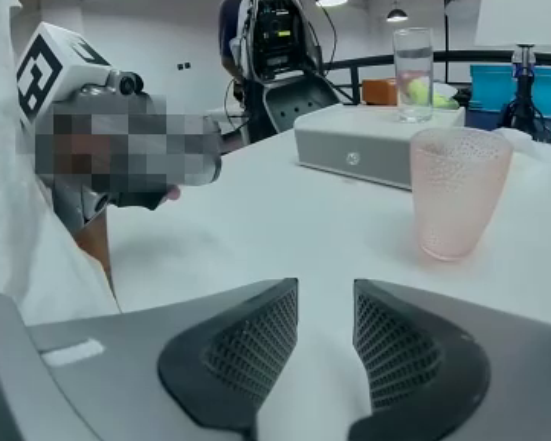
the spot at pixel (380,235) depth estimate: 217 millimetres
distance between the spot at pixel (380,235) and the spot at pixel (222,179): 306 millimetres
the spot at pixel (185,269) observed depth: 249 millimetres
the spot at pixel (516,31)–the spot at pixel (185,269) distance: 617 millimetres
